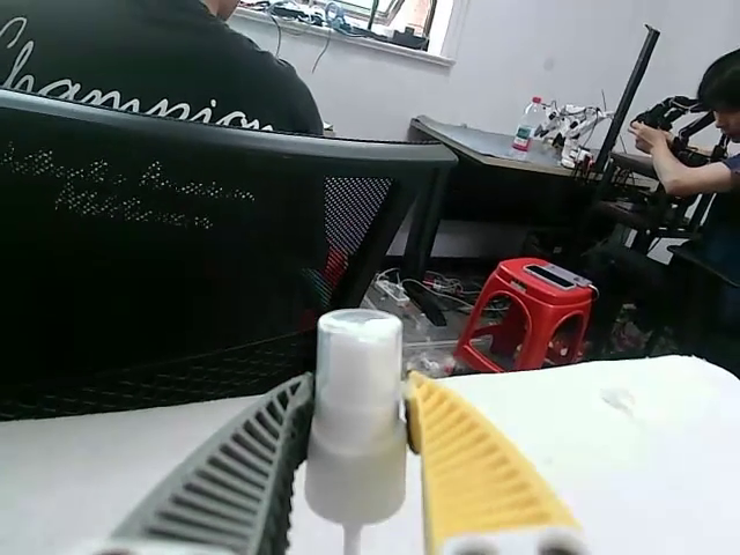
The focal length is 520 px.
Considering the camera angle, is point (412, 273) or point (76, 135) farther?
point (412, 273)

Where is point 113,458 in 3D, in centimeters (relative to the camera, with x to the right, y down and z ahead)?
(-14.9, 10.4, 30.4)

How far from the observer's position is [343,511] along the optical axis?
0.118 meters

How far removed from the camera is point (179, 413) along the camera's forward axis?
0.347 metres

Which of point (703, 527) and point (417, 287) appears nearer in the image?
point (703, 527)

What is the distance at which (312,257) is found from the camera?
0.508m

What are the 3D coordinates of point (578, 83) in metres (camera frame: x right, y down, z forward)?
(0.908, -0.855, 2.297)

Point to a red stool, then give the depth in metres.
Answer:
(532,305), 1.550 metres

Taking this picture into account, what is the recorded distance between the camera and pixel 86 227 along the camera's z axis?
0.376 meters

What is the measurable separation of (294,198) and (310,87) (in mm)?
1596

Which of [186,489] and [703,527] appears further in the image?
[703,527]

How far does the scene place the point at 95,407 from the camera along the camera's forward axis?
0.491 metres

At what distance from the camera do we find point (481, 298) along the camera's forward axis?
1.707 metres

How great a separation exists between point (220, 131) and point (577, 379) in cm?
39.0

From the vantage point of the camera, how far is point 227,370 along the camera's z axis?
22.55 inches

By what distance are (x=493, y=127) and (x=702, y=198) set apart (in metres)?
0.857

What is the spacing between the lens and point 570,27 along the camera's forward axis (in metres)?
2.169

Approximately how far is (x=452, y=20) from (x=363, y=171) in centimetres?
186.3

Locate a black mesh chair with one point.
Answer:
(175, 231)
